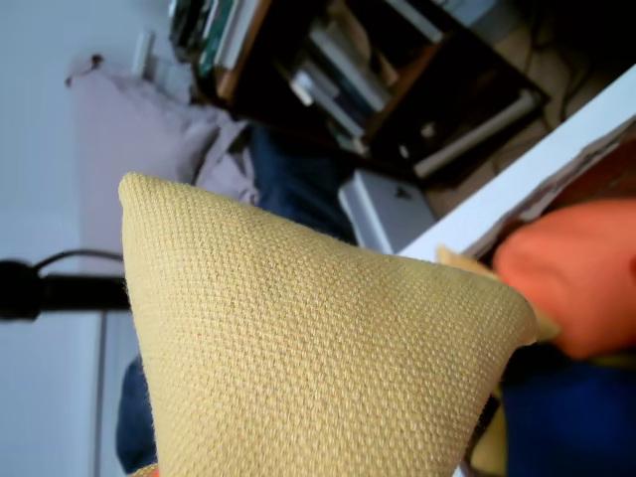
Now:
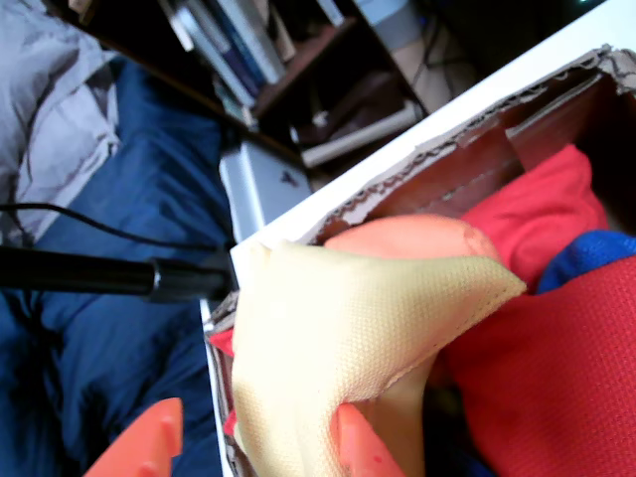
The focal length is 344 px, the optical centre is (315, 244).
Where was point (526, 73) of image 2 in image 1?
out of view
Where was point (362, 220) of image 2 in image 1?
[538, 215]
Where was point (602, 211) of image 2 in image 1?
out of view
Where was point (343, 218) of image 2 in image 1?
[520, 216]
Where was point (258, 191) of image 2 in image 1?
[379, 210]
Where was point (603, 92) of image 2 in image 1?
out of view
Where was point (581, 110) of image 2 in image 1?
out of view
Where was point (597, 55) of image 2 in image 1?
out of view
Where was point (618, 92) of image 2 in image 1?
out of view
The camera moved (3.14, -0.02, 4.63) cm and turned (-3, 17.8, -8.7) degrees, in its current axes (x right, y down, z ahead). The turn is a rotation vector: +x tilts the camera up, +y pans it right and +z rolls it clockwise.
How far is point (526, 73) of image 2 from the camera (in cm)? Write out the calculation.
In image 1: out of view, so can't triangulate
Estimated depth ≈ 16.3 cm
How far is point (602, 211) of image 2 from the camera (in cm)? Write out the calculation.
In image 1: out of view, so can't triangulate
Estimated depth ≈ 12.6 cm
